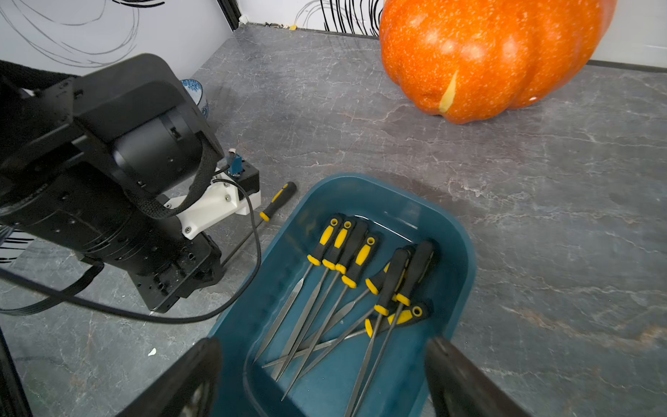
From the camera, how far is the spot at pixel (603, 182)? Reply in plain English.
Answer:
The depth is 266 millimeters.
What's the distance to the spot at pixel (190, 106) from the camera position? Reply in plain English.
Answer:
Maybe 144 millimeters.
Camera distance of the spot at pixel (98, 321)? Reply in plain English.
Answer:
313 millimeters from the camera.
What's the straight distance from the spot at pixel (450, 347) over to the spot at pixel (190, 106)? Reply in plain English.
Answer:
I'd say 174 millimeters.
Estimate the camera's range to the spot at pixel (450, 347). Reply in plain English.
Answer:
The camera is 87 millimeters from the spot at pixel (450, 347).
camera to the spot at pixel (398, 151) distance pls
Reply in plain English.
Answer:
Depth: 337 millimeters.
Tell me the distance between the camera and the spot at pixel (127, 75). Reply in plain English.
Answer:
Somewhere near 132 millimeters.
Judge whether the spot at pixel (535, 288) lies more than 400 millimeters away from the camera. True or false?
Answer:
false
